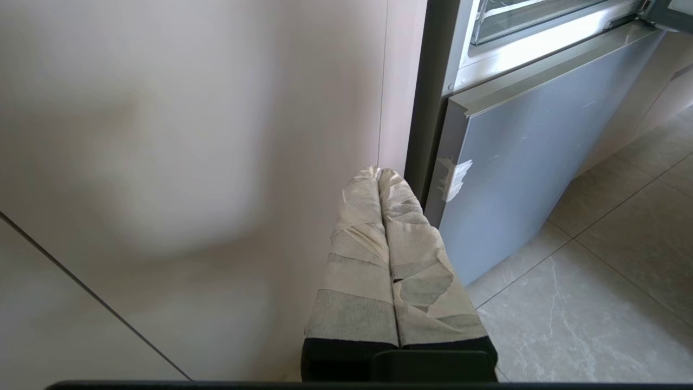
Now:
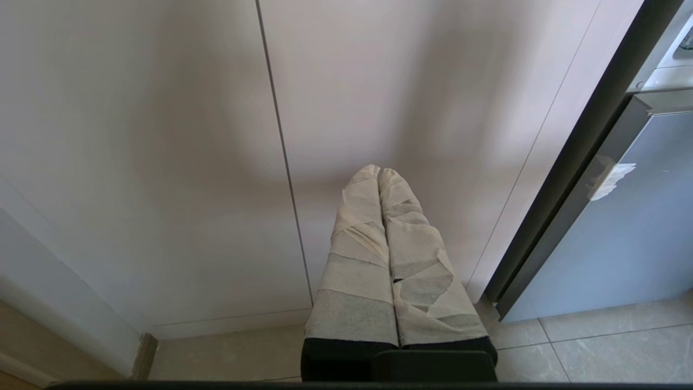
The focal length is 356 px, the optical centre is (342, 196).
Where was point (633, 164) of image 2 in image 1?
[470, 161]
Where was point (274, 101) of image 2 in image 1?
[14, 234]
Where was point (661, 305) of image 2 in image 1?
[528, 247]
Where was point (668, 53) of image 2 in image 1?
[464, 52]
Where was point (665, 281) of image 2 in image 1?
[524, 231]
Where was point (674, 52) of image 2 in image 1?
[468, 50]
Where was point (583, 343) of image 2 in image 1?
[483, 309]
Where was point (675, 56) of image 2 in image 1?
[470, 54]
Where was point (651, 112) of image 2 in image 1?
[468, 114]
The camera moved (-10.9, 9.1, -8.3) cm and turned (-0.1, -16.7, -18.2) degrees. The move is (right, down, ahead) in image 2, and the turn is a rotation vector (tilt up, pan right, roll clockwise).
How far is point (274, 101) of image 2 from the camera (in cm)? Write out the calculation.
In image 1: (14, 234)
Lens distortion: small
With the camera's turn undone = (14, 234) rotated by (0.1, 16.7, 18.2) degrees = (171, 156)
Parallax in x = 171 - 274 = -103 px
Pixels from centre = 171 - 342 = -171 px
Depth = (focal length * move right - pixels from centre * move ahead) / parallax = (356 * (-10.9) - (-171) * (-8.3)) / (-103) = (-3880.4 - 1419.3) / (-103) = -5299.7 / (-103) = 51.5 cm
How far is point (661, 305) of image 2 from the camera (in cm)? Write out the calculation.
In image 1: (528, 247)
Lens distortion: small
With the camera's turn undone = (528, 247) rotated by (0.1, 16.7, 18.2) degrees = (653, 345)
Parallax in y = 345 - 305 = 40 px
Pixels from centre = 345 - 196 = 149 px
Depth = (focal length * move down - pixels from centre * move ahead) / parallax = (356 * 9.1 - 149 * (-8.3)) / 40 = (3239.6 - (-1236.7)) / 40 = 4476.3 / 40 = 111.9 cm
